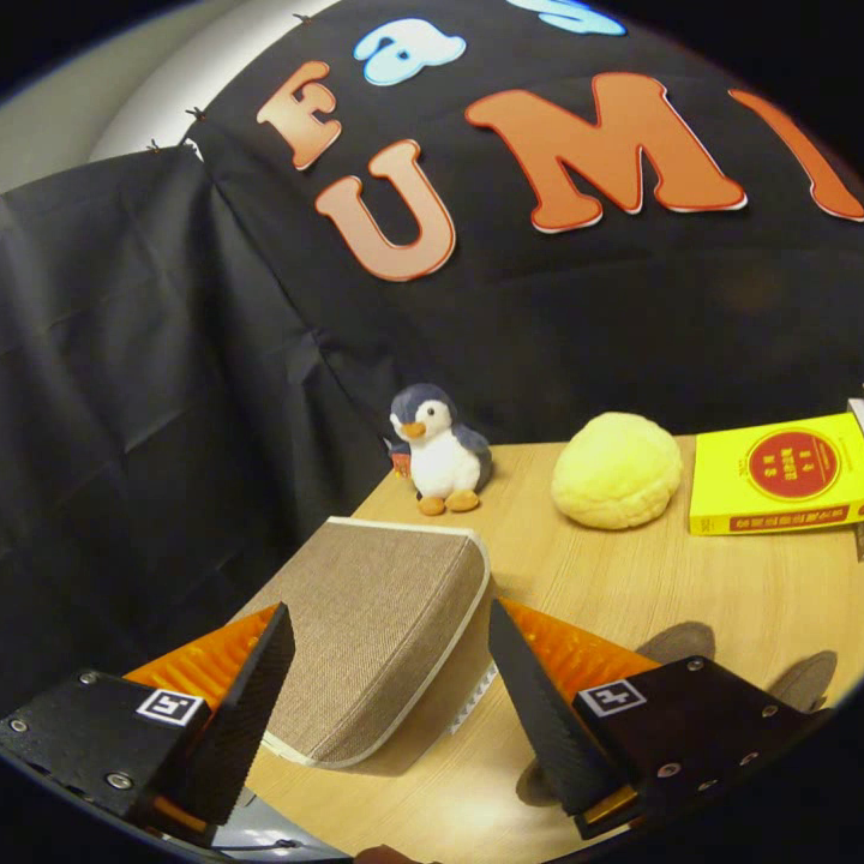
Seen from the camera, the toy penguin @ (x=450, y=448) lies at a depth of 60.2 cm.
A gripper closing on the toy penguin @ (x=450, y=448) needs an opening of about 12.0 cm.
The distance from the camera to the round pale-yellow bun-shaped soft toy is 39.9 cm.
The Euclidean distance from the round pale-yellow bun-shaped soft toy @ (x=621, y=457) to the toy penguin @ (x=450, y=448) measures 26.6 cm.
